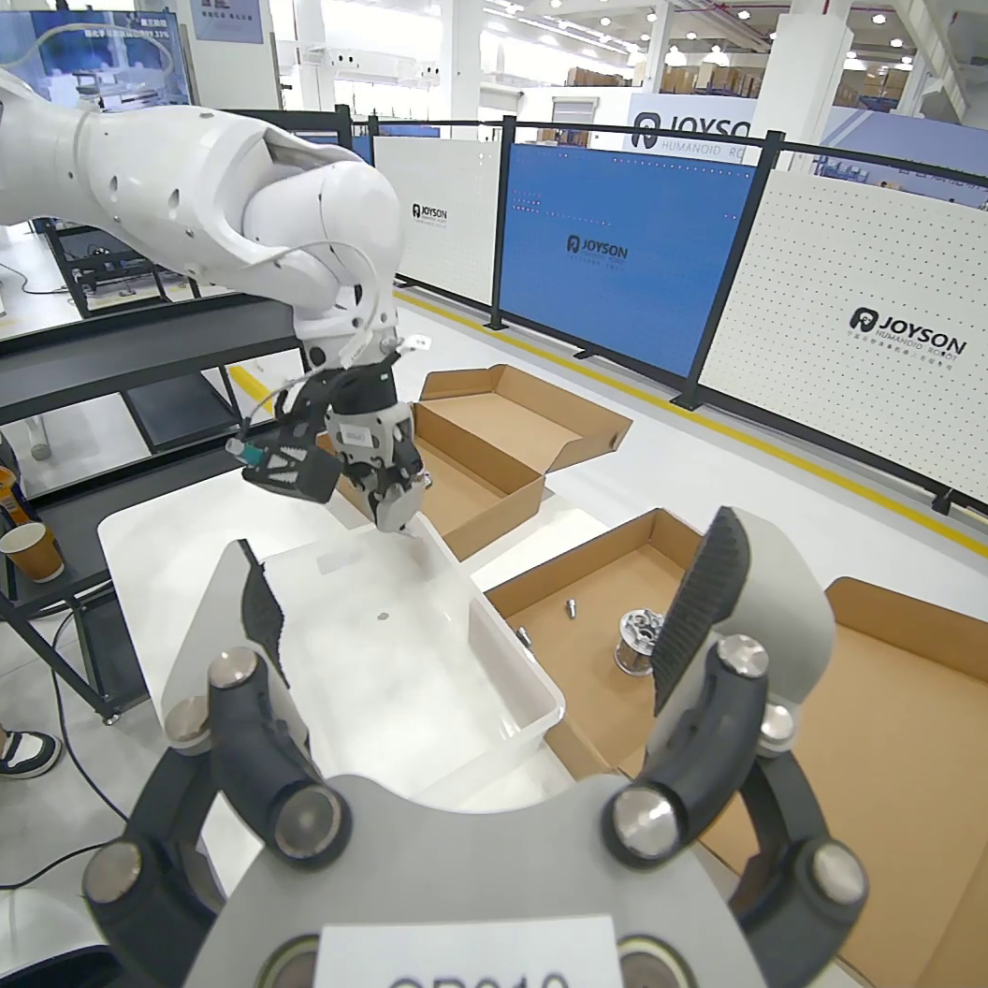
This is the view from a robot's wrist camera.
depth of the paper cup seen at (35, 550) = 0.72m
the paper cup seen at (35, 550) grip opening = 0.11m
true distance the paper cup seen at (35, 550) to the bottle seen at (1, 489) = 0.13m
